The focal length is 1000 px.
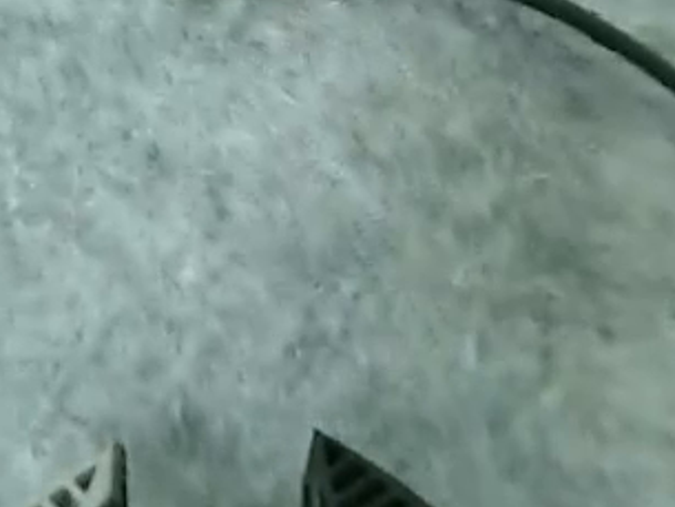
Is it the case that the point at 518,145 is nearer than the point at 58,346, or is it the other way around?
the point at 58,346

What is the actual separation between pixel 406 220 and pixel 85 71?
53mm

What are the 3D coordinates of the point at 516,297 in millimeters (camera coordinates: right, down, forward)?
(27, 7, 157)

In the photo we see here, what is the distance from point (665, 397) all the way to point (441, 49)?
6.4 centimetres

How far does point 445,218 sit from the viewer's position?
0.156m

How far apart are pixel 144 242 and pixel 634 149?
0.259 feet

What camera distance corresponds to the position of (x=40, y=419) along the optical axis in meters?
0.138

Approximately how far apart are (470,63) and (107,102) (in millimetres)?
57

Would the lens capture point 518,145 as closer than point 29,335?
No

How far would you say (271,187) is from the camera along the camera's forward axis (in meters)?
0.150

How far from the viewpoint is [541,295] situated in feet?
0.517

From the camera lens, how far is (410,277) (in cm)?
15.3

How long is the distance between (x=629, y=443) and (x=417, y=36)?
0.071 meters

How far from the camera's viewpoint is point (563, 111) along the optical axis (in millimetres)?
163

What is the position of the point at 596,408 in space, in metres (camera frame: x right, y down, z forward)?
(0.039, 0.024, 0.157)

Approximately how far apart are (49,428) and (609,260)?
89mm

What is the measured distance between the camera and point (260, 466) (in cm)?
14.4

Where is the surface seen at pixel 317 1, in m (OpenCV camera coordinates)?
(-0.003, -0.039, 0.156)

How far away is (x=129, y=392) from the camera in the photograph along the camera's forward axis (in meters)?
0.141

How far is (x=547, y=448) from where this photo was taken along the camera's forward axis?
0.154 meters
